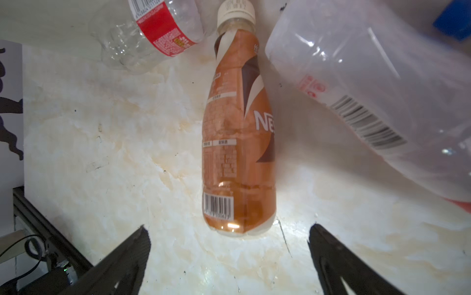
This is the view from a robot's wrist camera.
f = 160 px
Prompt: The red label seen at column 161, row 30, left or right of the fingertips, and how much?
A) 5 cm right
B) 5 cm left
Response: B

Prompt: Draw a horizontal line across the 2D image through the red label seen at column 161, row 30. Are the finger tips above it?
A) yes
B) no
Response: B

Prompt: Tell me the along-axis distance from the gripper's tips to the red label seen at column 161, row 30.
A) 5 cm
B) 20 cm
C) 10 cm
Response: C

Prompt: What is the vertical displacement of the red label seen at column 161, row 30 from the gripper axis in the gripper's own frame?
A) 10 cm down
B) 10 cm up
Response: B

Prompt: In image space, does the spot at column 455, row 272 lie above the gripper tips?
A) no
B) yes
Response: A

